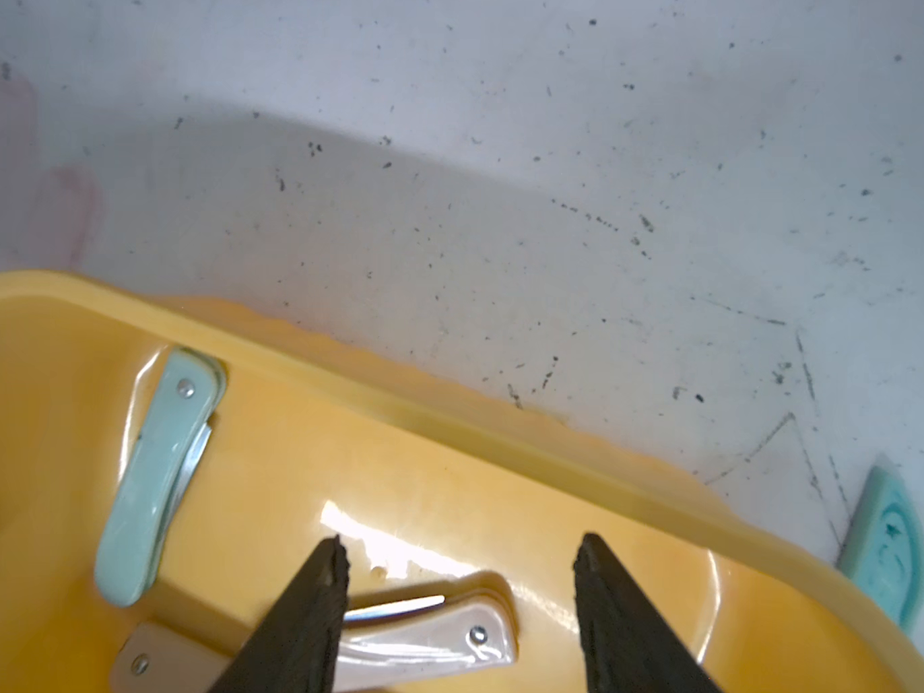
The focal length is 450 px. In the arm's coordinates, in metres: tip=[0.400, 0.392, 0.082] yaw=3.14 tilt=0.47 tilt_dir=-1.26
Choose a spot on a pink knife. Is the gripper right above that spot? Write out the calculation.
Pink knife: at (429, 637)
Where the gripper would land: (482, 465)
Gap right in the image: about -0.017 m
Gap up in the image: about -0.053 m
Image right, in the arm's axes = (cos(yaw), sin(yaw)) = (cos(3.14), sin(3.14)) = (-1.000, 0.002)
Image up, in the arm's axes = (-sin(yaw), cos(yaw)) = (-0.002, -1.000)
Move = gap right * image right + gap up * image up = -0.017 * (-1.000, 0.002) + (-0.053) * (-0.002, -1.000) = (0.017, 0.053) m
Target = tip + move = (0.400, 0.392) + (0.017, 0.053) = (0.417, 0.445) m
Length of the move = sqrt(0.017^2 + 0.053^2) = 0.056 m
Lined up (within 0.02 m)? 0.056 >= 0.02, so no
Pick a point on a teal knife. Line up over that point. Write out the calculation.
Teal knife: at (154, 477)
Where the gripper would land: (482, 465)
Gap right in the image: about -0.115 m
Gap up in the image: about -0.008 m
Image right, in the arm's axes = (cos(yaw), sin(yaw)) = (cos(3.14), sin(3.14)) = (-1.000, 0.002)
Image up, in the arm's axes = (-sin(yaw), cos(yaw)) = (-0.002, -1.000)
Move = gap right * image right + gap up * image up = -0.115 * (-1.000, 0.002) + (-0.008) * (-0.002, -1.000) = (0.115, 0.008) m
Target = tip + move = (0.400, 0.392) + (0.115, 0.008) = (0.515, 0.400) m
Length of the move = sqrt(0.115^2 + 0.008^2) = 0.115 m
Lined up already (within 0.02 m)? 0.115 >= 0.02, so no
